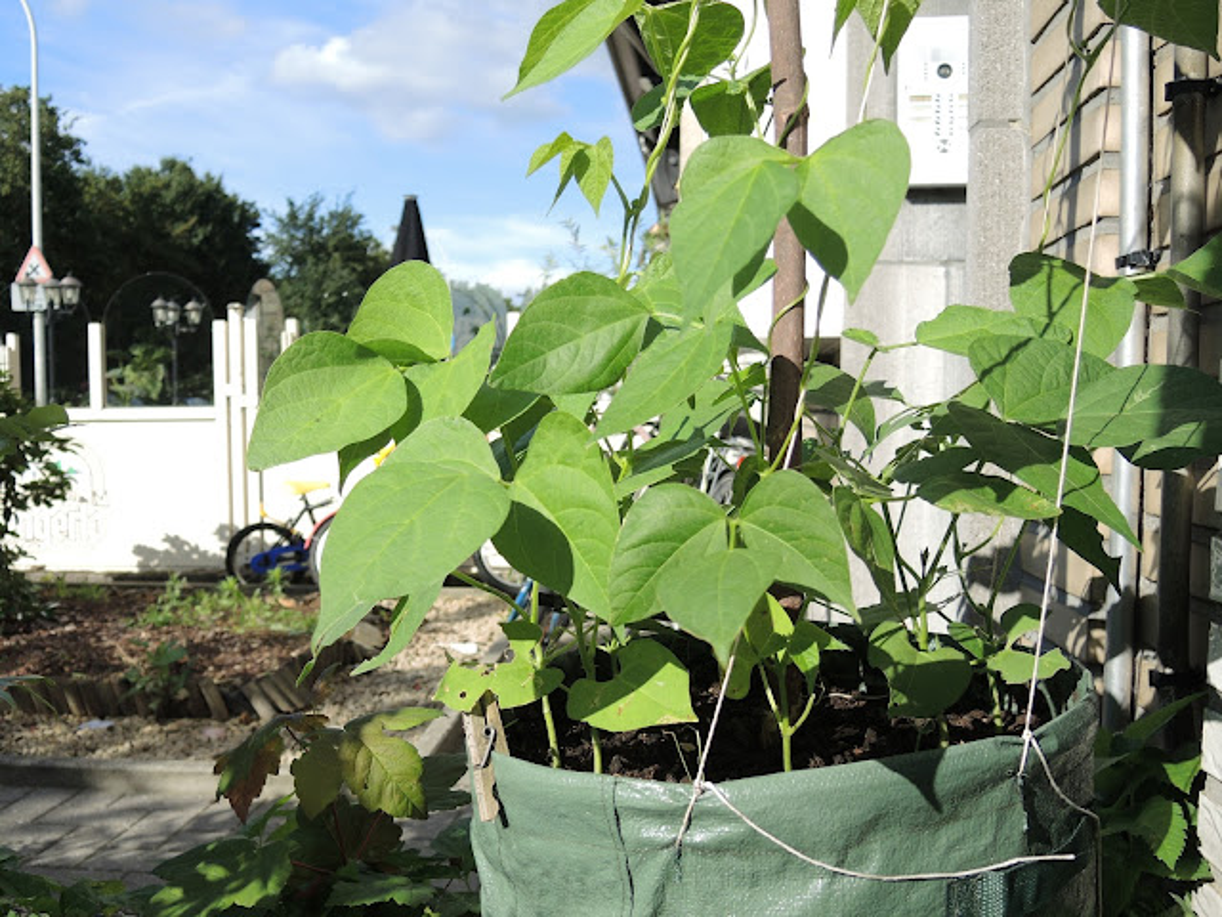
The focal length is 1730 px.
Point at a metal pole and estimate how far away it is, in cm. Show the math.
Pixel: (1127, 360)
Opposite edges: (1121, 726), (1138, 33)
Size in the image = sqrt((1138 - 1121)^2 + (726 - 33)^2) = 693 px
True size ≈ 68.4 cm
Distance = focal length * true size / size in the image = 1730 * 68.4 / 693 = 170.8 cm
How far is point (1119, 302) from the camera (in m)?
1.118
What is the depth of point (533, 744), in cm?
120.9
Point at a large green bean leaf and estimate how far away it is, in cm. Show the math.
Pixel: (409, 524)
Opposite edges: (312, 644), (485, 442)
Size in the image = sqrt((485 - 312)^2 + (644 - 442)^2) = 266 px
True size ≈ 14.2 cm
Distance = focal length * true size / size in the image = 1730 * 14.2 / 266 = 92.4 cm
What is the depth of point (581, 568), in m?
0.979
